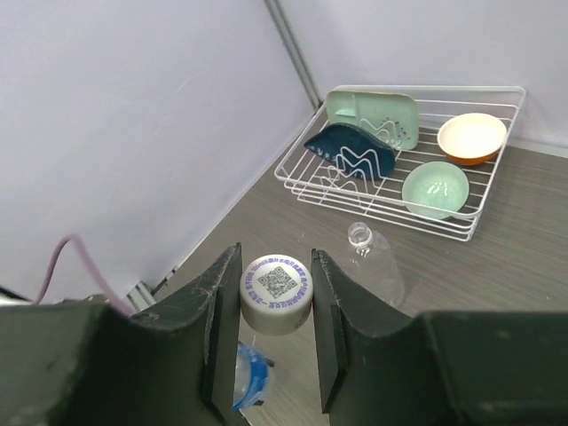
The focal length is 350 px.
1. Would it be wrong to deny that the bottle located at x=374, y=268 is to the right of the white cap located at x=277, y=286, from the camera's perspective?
Yes
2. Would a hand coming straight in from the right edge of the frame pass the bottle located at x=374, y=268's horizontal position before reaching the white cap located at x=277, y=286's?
Yes
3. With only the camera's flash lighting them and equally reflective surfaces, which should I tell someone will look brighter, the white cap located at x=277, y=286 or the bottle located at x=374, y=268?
The white cap
